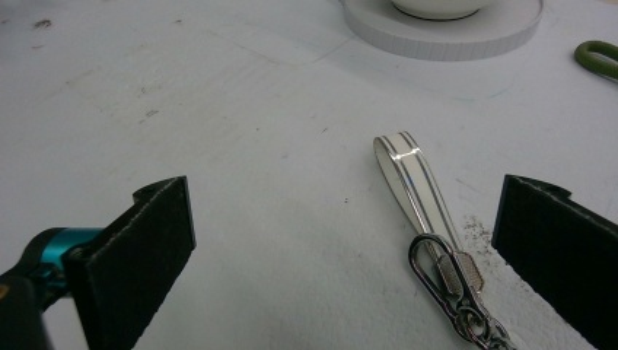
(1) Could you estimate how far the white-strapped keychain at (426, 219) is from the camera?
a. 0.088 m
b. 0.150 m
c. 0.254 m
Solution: b
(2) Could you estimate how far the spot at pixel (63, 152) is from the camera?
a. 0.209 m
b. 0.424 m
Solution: a
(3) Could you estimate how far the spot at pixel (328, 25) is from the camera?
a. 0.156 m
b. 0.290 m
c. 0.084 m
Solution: b
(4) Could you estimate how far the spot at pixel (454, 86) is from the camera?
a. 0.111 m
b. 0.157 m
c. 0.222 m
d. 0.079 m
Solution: c
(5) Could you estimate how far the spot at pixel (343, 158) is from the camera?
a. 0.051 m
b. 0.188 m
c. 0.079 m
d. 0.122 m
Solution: b
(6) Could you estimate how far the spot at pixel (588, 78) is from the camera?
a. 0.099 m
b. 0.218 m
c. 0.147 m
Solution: b
